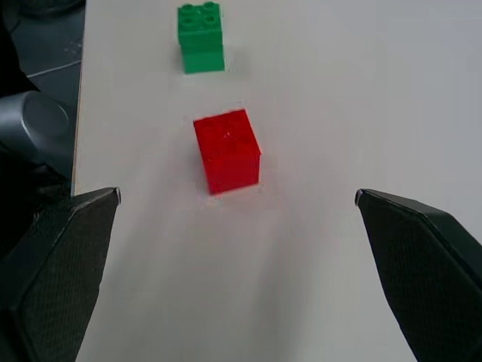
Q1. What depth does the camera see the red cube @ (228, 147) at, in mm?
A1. 168 millimeters

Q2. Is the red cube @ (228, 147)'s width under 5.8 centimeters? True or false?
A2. True

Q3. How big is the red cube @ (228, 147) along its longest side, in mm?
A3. 41 millimeters

